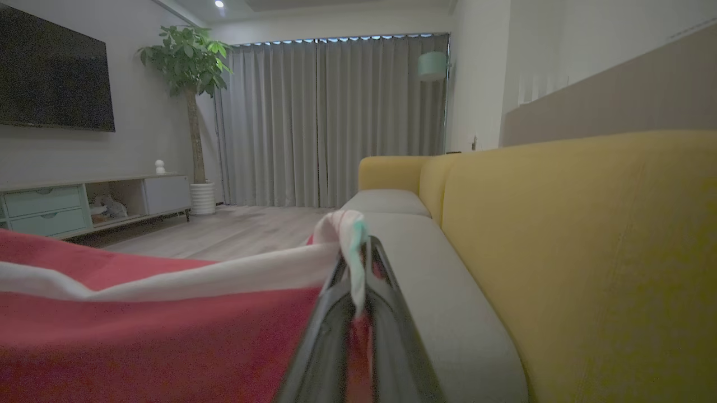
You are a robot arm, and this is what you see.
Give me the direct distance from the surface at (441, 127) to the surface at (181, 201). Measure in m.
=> 2.94
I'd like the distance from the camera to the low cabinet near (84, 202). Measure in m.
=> 1.81
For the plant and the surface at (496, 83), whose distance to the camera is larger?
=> plant
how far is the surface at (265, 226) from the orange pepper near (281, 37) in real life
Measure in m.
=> Not in the image.
